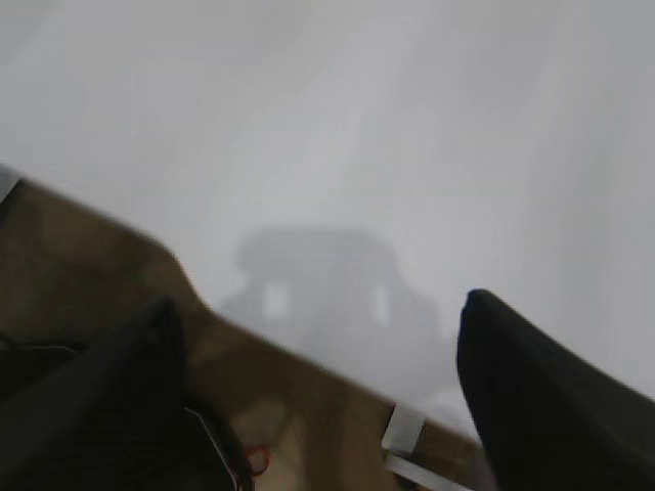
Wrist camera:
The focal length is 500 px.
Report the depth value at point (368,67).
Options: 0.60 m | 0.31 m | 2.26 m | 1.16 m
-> 0.31 m
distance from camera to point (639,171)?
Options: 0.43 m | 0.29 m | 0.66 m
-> 0.29 m
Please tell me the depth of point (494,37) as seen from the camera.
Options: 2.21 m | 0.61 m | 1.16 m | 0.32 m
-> 0.32 m
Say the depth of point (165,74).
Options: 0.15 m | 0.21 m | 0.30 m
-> 0.30 m
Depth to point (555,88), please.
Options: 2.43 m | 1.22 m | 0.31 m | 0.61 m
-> 0.31 m
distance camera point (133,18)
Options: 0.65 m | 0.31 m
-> 0.31 m
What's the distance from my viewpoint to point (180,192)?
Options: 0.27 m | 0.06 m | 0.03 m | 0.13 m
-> 0.27 m
